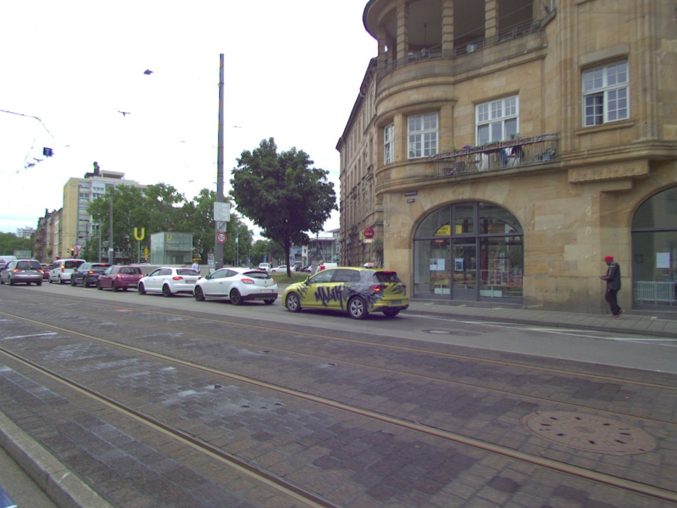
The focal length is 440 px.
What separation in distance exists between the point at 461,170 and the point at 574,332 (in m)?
7.90

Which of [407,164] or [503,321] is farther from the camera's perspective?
[407,164]

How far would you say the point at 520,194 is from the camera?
1504 cm

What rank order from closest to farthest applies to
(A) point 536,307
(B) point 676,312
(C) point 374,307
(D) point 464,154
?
(C) point 374,307
(B) point 676,312
(A) point 536,307
(D) point 464,154

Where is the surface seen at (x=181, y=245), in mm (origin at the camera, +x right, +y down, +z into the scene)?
(-14985, -799, 41233)

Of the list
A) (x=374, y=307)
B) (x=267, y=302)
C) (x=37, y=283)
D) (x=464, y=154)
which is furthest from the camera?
(x=37, y=283)

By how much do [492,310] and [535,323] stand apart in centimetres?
235

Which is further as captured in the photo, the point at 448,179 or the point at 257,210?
the point at 257,210

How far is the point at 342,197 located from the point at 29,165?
35.6m

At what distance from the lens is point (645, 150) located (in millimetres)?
12561

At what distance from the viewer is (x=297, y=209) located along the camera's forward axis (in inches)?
1402

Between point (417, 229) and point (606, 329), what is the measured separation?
7.95 meters

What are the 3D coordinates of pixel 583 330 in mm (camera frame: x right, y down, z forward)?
(5927, 1800, 10949)

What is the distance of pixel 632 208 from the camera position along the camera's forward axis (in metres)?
13.5

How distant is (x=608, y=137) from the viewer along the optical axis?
1319cm

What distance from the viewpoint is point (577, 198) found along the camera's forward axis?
551 inches

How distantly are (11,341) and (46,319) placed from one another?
11.3 feet

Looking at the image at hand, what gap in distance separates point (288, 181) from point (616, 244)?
23.8m

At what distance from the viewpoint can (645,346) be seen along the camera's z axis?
841 cm

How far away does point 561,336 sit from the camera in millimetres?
9731

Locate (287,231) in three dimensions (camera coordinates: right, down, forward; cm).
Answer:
(-414, -181, 3546)

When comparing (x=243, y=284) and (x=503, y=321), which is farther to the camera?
(x=243, y=284)

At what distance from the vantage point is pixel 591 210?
13.7 metres
